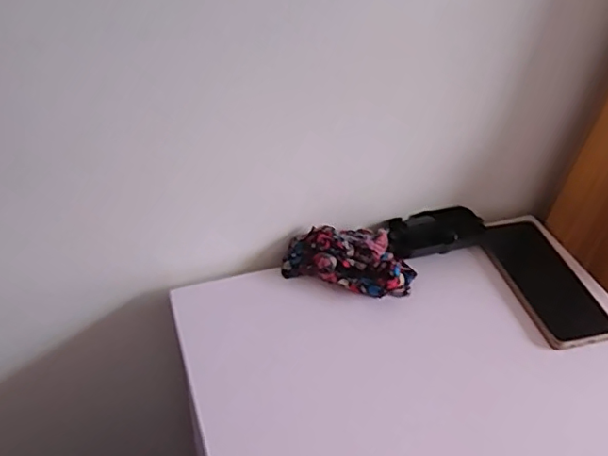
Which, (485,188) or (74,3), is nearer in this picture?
(74,3)

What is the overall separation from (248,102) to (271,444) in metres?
0.320

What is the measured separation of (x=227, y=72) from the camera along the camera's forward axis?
48.2 cm

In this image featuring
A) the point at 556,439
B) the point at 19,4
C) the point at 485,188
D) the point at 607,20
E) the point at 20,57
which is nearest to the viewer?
the point at 19,4

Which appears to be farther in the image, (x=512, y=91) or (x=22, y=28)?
(x=512, y=91)

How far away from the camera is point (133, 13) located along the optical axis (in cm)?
37.9

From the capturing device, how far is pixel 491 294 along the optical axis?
56.0 cm

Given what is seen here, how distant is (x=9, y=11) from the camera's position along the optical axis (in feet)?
0.923

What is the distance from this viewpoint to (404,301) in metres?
0.560

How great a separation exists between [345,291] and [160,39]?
0.296 metres

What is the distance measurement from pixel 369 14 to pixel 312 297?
280 millimetres

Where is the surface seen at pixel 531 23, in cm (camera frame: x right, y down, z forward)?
(21.6, -19.5, 52.0)

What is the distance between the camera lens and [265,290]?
0.566 m

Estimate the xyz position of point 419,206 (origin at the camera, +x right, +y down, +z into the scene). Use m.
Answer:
(0.133, -0.025, 0.636)

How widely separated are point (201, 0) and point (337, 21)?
13.7cm

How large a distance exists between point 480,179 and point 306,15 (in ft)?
0.907

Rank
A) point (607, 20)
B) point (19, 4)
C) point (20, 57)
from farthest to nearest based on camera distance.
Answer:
1. point (607, 20)
2. point (20, 57)
3. point (19, 4)

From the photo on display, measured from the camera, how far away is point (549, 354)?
51.6 centimetres

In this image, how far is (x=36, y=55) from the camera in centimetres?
32.9

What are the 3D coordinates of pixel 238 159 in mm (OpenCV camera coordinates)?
(-66, -68, 554)

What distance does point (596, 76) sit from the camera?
0.556m

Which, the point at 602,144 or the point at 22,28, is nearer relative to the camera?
the point at 22,28

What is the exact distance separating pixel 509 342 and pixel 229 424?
27.7 cm
